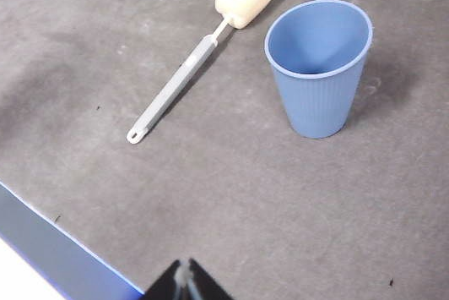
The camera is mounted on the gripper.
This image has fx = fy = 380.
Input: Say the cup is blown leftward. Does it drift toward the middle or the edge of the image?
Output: the middle
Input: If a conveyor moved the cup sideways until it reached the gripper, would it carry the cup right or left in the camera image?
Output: left
